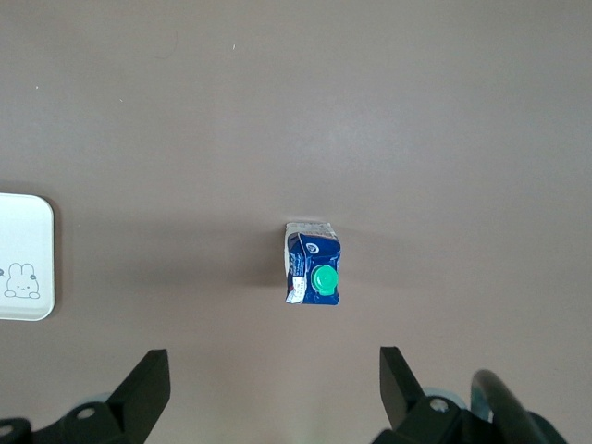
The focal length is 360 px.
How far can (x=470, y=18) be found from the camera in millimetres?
577

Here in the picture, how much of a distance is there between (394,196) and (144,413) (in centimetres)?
54.7

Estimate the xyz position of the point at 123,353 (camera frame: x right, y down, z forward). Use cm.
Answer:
(-31.6, 23.5, 64.1)

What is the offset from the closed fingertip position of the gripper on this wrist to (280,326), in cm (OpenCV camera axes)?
(-2.1, 12.4, 47.7)

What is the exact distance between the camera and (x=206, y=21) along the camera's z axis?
570mm

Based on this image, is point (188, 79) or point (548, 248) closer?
point (188, 79)

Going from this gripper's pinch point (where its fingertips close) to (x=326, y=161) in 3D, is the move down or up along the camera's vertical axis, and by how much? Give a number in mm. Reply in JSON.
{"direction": "up", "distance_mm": 164}

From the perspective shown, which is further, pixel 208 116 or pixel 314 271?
pixel 208 116

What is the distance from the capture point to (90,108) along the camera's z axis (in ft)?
1.916

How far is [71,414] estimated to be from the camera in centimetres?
10.2

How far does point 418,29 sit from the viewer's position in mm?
578

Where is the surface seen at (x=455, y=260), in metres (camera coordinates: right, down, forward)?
(0.278, 0.065, 0.631)

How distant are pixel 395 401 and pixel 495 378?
42 millimetres

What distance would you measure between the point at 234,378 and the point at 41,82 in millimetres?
600

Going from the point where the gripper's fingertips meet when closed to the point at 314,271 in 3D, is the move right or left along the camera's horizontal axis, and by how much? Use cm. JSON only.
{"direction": "right", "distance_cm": 2.9}

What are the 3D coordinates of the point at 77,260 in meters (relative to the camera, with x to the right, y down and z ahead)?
(-0.384, 0.064, 0.616)

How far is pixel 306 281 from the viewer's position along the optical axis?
1.395 ft

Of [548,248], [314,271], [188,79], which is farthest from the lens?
[548,248]

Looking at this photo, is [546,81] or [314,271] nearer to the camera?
[314,271]

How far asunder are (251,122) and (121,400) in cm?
52.9

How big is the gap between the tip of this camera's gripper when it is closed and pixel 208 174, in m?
0.482

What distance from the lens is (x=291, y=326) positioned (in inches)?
25.24

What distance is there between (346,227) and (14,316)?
0.602 meters

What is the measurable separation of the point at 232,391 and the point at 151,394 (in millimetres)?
584

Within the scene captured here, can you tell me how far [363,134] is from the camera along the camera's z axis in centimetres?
59.9

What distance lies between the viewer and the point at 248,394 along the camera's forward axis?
65.7cm

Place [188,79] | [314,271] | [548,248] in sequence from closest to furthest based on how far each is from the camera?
[314,271], [188,79], [548,248]
